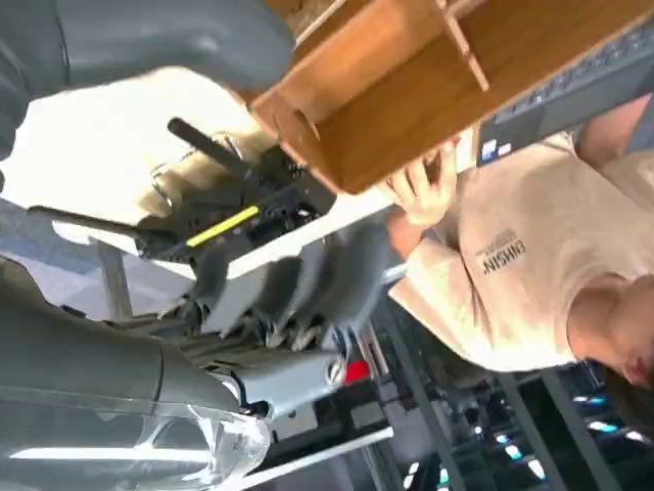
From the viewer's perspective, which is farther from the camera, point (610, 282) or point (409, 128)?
point (610, 282)

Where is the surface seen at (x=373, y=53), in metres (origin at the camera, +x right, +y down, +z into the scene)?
(0.027, -0.113, 0.262)

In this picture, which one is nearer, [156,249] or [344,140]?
[344,140]

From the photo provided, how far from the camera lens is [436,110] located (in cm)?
25.5

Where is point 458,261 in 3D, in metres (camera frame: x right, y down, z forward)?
(0.241, 0.029, 0.836)

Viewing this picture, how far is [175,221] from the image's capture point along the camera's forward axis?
0.400 m

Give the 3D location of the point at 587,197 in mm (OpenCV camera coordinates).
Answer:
(464, -85, 821)

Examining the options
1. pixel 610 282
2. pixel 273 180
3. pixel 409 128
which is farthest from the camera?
pixel 610 282

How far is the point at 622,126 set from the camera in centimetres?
85.0

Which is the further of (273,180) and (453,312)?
(453,312)

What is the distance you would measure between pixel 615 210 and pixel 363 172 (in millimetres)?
722

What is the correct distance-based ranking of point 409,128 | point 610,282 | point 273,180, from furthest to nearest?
point 610,282 → point 273,180 → point 409,128

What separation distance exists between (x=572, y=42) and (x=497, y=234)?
63.2 centimetres

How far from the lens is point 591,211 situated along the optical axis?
2.657 feet

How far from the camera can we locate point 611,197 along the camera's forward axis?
822 millimetres

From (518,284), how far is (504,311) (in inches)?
2.05

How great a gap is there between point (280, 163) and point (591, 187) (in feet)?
2.245

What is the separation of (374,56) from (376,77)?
0.017 meters

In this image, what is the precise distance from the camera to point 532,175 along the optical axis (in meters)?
0.849

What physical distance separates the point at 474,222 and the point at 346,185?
0.605m

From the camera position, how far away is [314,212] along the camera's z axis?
481 mm

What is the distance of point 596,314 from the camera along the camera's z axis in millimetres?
695

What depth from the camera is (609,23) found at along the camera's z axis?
21.1 cm
